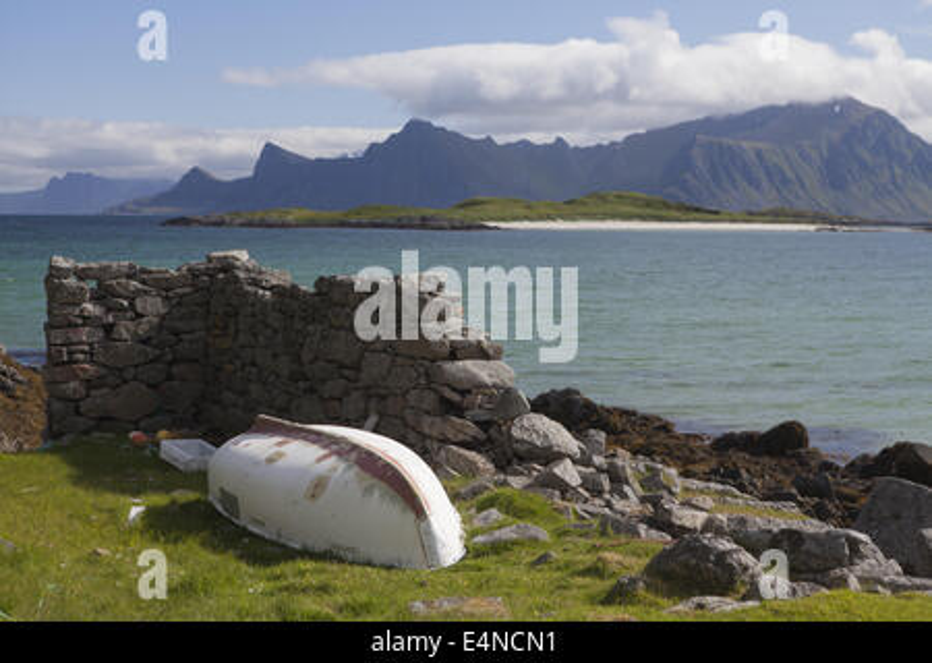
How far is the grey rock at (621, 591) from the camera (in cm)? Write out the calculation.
Opposite edges: (603, 596), (645, 589)
Actual span ≈ 34.4 cm
Span in the image = sqrt((645 - 603)^2 + (596 - 589)^2) = 43 px
Focal length ≈ 870 px
Distance = focal length * actual span / span in the image = 870 * 34.4 / 43 = 696.0 cm
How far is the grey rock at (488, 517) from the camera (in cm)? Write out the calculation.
Opposite edges: (472, 525), (501, 512)
Actual span ≈ 35.9 cm
Span in the image = sqrt((501 - 472)^2 + (525 - 512)^2) = 32 px
Distance = focal length * actual span / span in the image = 870 * 35.9 / 32 = 976.0 cm
